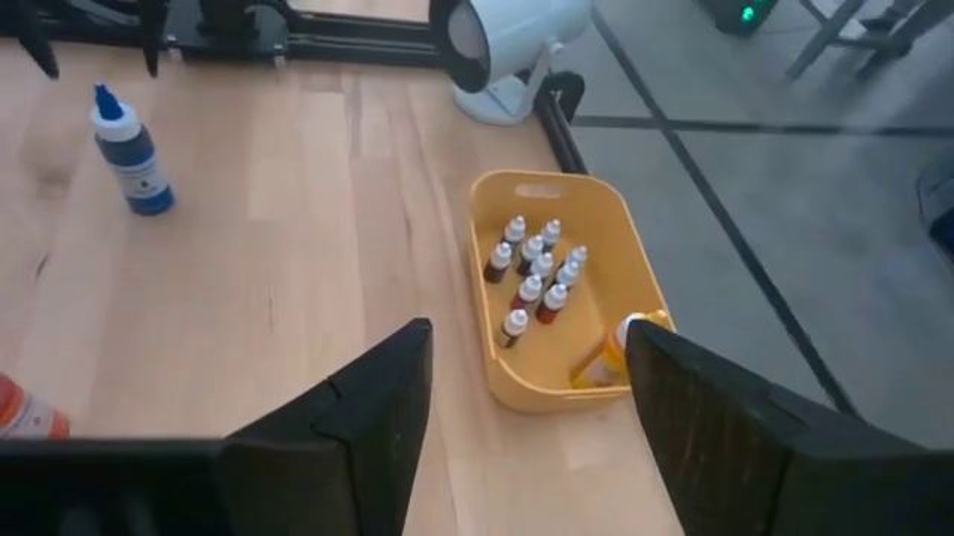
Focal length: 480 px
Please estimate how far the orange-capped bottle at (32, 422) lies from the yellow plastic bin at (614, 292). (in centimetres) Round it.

42cm

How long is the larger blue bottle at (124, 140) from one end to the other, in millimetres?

112mm

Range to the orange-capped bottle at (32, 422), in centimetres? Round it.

28cm

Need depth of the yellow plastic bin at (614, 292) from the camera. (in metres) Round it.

0.44m

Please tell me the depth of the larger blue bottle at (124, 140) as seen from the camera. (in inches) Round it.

14in

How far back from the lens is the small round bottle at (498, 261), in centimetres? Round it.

43cm

